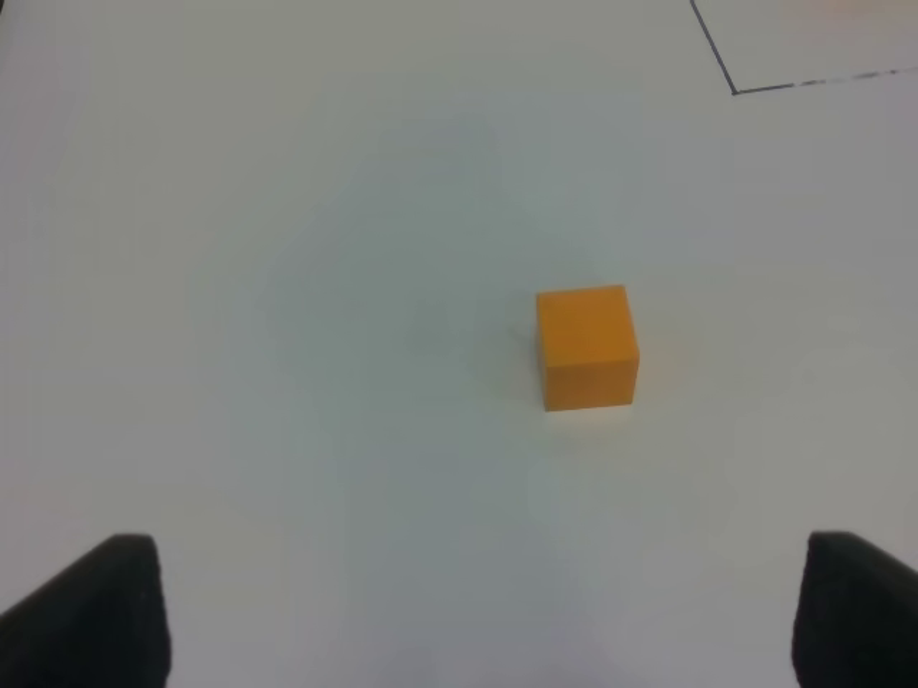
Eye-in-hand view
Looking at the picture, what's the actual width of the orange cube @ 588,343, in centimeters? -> Around 4.0 centimeters across.
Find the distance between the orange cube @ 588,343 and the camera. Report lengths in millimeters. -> I'd say 363 millimeters.
